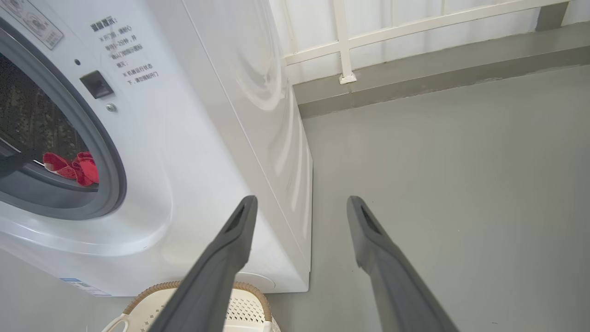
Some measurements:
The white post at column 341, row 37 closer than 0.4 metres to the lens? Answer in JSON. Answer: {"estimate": false}
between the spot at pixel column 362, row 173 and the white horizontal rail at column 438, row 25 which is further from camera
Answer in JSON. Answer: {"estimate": "white horizontal rail at column 438, row 25"}
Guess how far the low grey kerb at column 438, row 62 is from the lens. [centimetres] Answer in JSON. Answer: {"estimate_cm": 89.7}
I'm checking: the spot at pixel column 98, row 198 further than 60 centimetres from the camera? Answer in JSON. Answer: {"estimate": false}
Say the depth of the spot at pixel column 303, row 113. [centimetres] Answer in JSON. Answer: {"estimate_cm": 99.6}
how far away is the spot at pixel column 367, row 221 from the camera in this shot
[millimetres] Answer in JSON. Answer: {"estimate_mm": 83}
